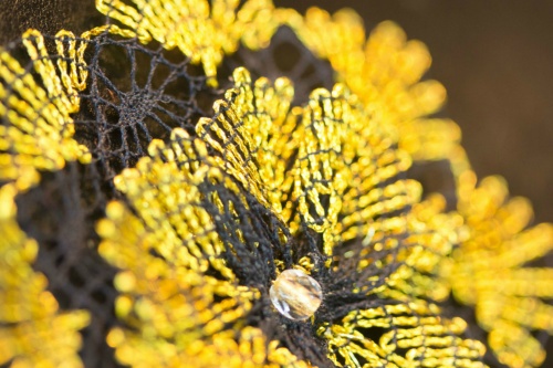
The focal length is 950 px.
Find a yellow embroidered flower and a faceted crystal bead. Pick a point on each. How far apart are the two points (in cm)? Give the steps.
Yellow embroidered flower: pixel (270, 231), depth ~ 7.8 cm
Faceted crystal bead: pixel (295, 294), depth ~ 7.3 cm
Difference in the image plane ~ 0.5 cm
Depth difference = 7.8 - 7.3 = 0.5 cm
Total distance = sqrt(difference in the image plane**2 + depth difference**2) = sqrt(0.5**2 + 0.5**2) = 0.7 cm
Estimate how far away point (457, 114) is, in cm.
10.1
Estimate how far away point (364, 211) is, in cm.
8.3
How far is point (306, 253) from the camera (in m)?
0.081
